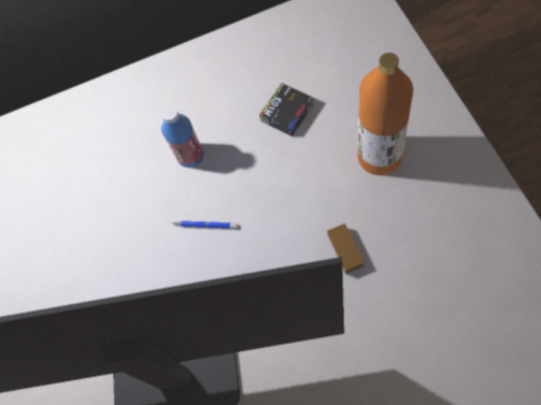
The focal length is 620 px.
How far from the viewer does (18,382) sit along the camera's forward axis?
1.00 m

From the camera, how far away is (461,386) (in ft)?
3.41

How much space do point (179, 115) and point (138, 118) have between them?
0.21 m

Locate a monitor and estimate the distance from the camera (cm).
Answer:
[129,342], 84.9 cm

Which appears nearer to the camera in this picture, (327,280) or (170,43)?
(327,280)

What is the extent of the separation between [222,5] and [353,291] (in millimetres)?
842

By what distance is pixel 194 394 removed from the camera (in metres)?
1.08

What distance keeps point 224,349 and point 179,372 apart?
0.09 metres

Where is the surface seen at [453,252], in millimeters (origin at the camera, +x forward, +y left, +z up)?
(1133, -335, -92)

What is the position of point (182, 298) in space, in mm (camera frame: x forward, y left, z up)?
(711, 100, -109)

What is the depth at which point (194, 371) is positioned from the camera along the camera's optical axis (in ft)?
3.58

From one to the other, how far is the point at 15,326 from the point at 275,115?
2.294 ft

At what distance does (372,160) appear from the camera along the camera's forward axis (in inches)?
45.79

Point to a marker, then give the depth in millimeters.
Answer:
(207, 223), 1201 millimeters

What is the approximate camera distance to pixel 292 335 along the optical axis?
3.196 ft

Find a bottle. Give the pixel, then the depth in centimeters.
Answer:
[383, 116], 101.3 centimeters

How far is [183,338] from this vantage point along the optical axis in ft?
2.92

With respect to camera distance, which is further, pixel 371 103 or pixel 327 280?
pixel 371 103

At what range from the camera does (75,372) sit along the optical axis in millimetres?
985
